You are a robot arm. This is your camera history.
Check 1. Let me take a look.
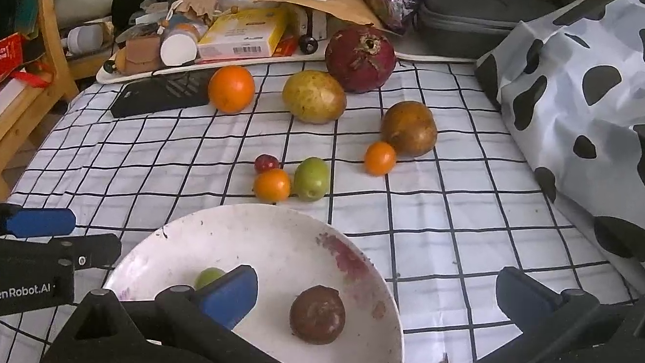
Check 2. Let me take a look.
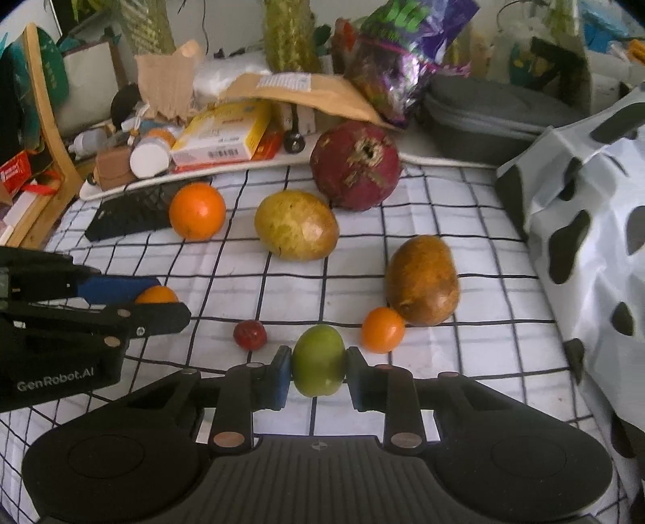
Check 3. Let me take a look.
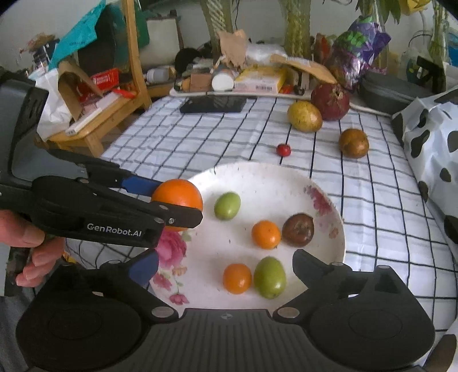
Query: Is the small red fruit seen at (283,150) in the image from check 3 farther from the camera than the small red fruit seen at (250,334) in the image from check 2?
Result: yes
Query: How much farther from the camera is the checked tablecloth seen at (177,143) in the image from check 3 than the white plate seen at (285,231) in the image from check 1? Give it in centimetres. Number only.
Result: 13.5
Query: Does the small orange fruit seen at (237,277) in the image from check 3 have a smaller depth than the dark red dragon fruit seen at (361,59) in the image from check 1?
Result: yes
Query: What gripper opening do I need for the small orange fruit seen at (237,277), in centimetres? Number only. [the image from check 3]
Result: 2.6
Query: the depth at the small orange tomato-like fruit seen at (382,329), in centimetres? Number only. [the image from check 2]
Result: 17.6
